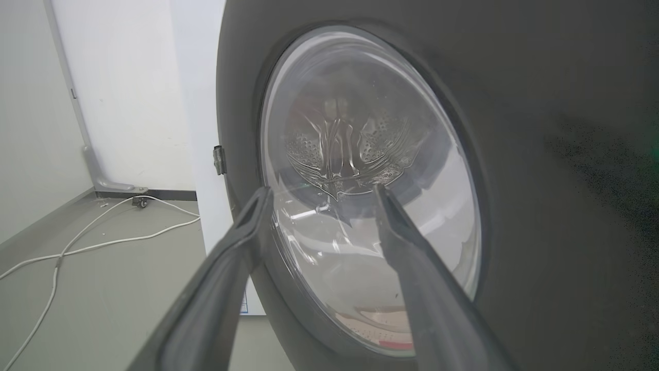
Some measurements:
How far does the camera sit from pixel (53, 200), in cm? -> Estimated at 85.2 cm.
At what distance from the camera does pixel (44, 149) appear, in cm? -> The camera is 80.6 cm from pixel (44, 149).
Would you say pixel (129, 36) sits under 52 cm away from the camera? Reply YES or NO. -> NO
